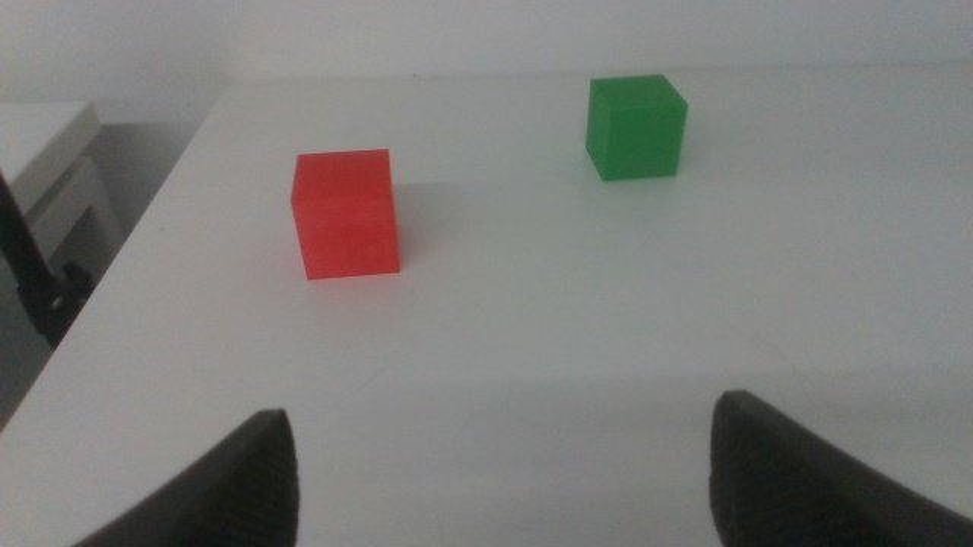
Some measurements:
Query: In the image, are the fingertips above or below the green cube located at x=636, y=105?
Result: Below
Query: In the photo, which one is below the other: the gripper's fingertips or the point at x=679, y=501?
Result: The point at x=679, y=501
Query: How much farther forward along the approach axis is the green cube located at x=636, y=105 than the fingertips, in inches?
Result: ~13.2 inches
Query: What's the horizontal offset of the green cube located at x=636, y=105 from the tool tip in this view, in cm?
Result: Right 9.0 centimeters
